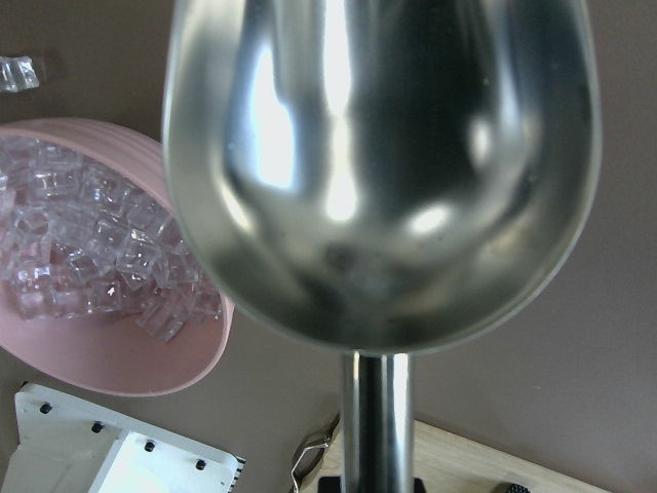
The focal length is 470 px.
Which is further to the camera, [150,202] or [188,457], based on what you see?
[188,457]

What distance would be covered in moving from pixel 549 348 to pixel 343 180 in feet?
1.08

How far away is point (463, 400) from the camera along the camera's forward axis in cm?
42.4

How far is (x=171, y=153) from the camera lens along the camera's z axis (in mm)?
110

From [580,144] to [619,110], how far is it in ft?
0.45

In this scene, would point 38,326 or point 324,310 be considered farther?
point 38,326

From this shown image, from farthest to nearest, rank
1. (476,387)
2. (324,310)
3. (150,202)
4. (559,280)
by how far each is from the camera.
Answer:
(476,387)
(559,280)
(150,202)
(324,310)

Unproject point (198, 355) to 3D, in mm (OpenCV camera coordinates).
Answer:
(-90, 76, 326)

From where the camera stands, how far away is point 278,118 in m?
0.11

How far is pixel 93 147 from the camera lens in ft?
0.77

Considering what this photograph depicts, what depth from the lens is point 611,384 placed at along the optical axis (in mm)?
386

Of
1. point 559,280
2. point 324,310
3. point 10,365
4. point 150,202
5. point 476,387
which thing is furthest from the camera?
point 10,365

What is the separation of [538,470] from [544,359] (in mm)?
139

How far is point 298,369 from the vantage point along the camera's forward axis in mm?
437

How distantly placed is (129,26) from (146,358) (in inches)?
8.91

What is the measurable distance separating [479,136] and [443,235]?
26 millimetres

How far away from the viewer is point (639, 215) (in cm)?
30.3

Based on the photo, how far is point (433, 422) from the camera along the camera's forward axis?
447mm

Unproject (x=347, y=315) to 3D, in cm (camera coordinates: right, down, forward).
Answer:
(0.4, 1.6, 10.5)

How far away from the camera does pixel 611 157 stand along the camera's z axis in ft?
0.94

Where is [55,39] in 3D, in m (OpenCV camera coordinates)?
(-0.175, -0.131, 0.302)

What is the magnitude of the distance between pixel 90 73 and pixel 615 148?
0.33 meters
